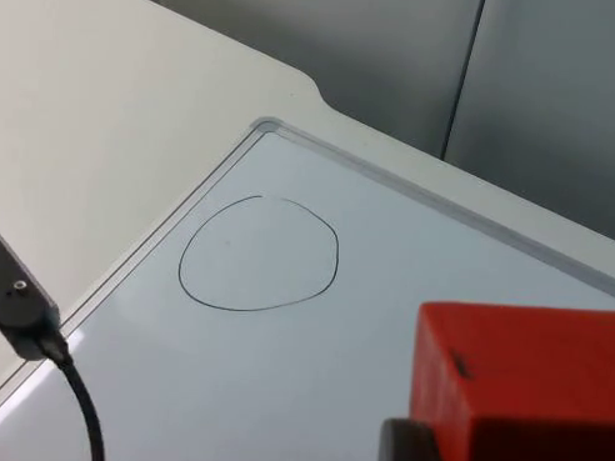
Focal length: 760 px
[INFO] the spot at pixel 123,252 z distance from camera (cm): 64
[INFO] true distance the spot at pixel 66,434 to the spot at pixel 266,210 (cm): 25
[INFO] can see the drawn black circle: True.
